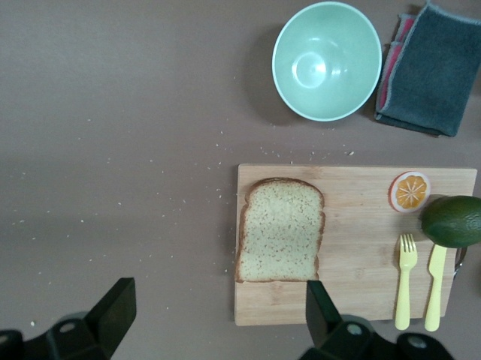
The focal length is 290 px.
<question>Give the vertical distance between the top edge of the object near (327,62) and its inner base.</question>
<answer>4.1 cm</answer>
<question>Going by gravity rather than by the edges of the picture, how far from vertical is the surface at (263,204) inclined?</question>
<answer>84°</answer>
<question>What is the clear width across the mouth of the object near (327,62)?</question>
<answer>11.0 cm</answer>
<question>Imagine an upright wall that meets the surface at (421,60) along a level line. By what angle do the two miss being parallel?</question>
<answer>88°</answer>
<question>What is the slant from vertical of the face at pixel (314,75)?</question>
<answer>87°</answer>
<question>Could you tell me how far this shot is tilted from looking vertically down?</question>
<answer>14°</answer>
